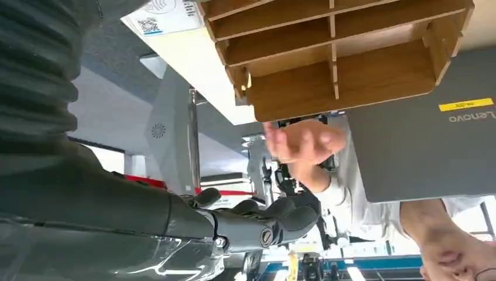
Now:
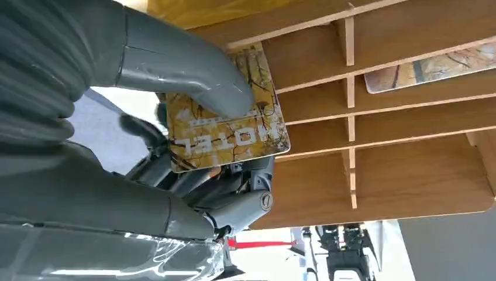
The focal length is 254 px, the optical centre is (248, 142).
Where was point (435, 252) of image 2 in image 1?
[377, 152]
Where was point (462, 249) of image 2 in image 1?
[396, 148]
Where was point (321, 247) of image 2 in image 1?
[280, 192]
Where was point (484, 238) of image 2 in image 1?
[411, 139]
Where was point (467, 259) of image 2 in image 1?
[398, 155]
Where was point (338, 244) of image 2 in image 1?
[295, 189]
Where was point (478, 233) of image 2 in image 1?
[408, 136]
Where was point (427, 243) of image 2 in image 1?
[372, 146]
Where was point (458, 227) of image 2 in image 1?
[395, 133]
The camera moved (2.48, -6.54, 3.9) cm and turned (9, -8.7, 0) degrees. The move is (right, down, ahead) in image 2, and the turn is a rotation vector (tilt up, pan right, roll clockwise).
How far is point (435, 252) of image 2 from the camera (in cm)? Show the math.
Match in image 1: (377, 152)
Lens distortion: small
Corrected for the turn = (377, 152) rotated by (-9, 8.7, 0) degrees = (433, 196)
Disparity in y = 196 - 252 = -56 px
Pixels from centre = 196 - 142 = 54 px
Depth = (focal length × move down - pixels from centre × move ahead) / disparity = (254 × (-6.54) - 54 × 3.9) / (-56) = (-1661.16 - 210.6) / (-56) = -1871.76 / (-56) = 33.4 cm
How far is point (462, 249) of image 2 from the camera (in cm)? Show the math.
Match in image 1: (396, 148)
Lens distortion: small
Corrected for the turn = (396, 148) rotated by (-9, 8.7, 0) degrees = (457, 191)
Disparity in y = 191 - 249 = -58 px
Pixels from centre = 191 - 142 = 49 px
Depth = (focal length × move down - pixels from centre × move ahead) / disparity = (254 × (-6.54) - 49 × 3.9) / (-58) = (-1661.16 - 191.1) / (-58) = -1852.26 / (-58) = 31.9 cm
